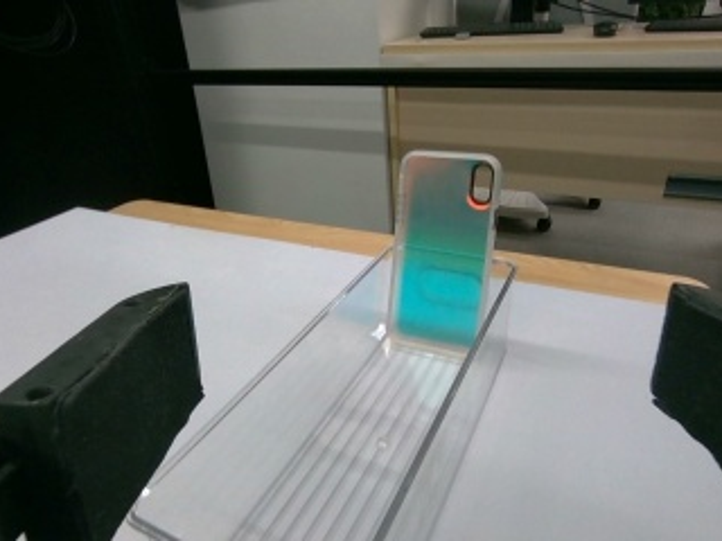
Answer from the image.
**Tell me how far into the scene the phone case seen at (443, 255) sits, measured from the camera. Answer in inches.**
approximately 14 inches

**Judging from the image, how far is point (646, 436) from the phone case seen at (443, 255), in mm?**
approximately 174 millimetres

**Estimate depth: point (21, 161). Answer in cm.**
approximately 142 centimetres

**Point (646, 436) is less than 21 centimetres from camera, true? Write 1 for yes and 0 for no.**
0

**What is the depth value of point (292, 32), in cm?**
approximately 154 centimetres

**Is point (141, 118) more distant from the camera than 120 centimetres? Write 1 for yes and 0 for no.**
1

